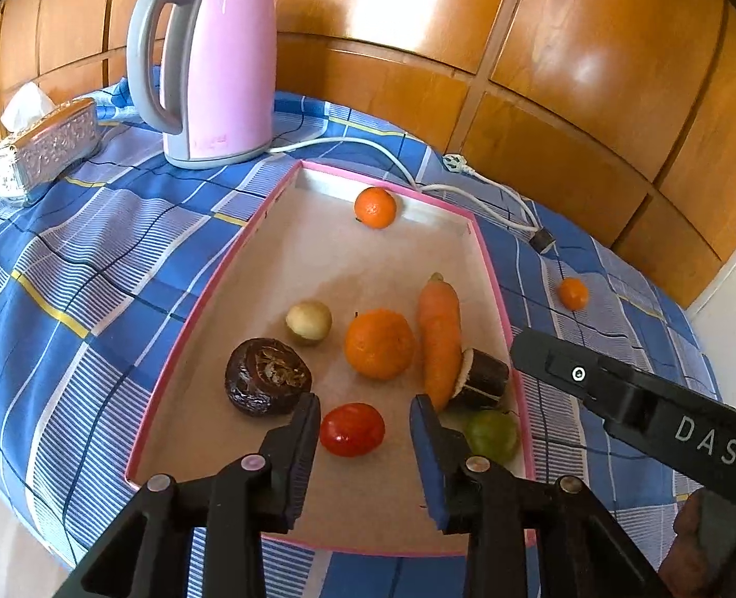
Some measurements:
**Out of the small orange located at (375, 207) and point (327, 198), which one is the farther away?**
Point (327, 198).

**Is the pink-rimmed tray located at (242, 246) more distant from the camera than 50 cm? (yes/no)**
No.

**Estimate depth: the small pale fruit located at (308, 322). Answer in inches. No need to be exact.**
7 in.

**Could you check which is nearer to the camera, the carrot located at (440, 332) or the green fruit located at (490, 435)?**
The green fruit.

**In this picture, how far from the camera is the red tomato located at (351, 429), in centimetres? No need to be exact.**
14 cm.

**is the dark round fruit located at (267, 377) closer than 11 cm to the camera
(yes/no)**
No.

